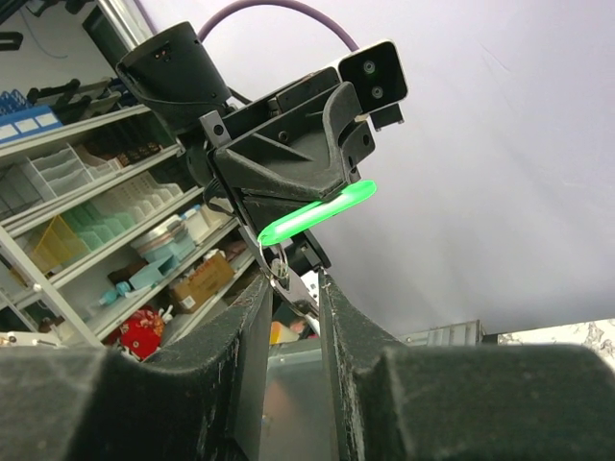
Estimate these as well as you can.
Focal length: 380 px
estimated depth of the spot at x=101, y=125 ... 7 feet
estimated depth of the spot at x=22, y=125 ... 6 feet
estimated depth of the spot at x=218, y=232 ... 9 feet
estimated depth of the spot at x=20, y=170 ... 6 feet
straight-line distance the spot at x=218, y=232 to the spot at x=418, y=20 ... 7 feet
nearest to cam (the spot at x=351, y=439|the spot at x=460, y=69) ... the spot at x=351, y=439
